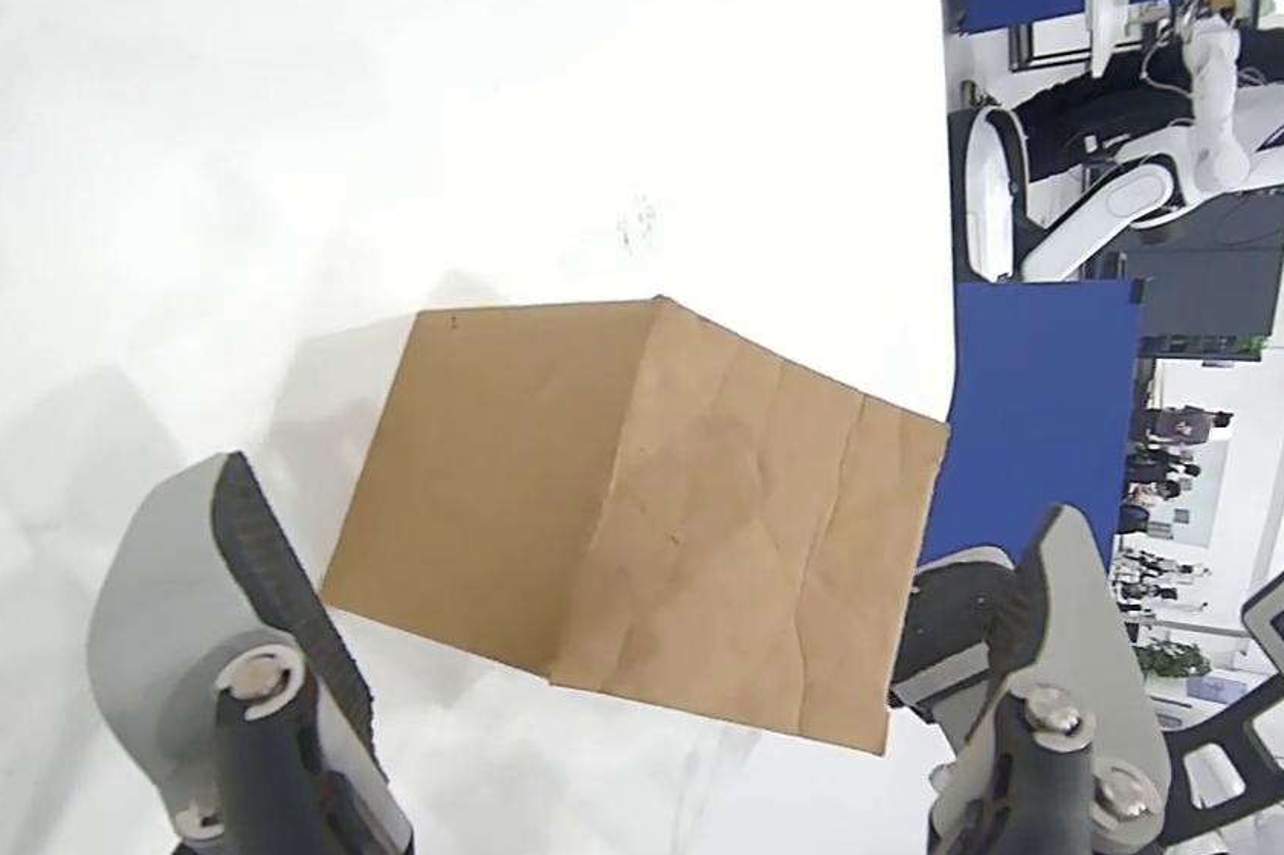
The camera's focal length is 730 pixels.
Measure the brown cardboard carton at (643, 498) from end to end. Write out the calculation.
True span ≈ 15.2 cm
Endpoints: (309, 426), (915, 557)
Span in the image = sqrt((915 - 309)^2 + (557 - 426)^2) = 620 px
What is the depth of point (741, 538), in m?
0.16
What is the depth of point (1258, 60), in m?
2.06
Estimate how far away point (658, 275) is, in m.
0.28
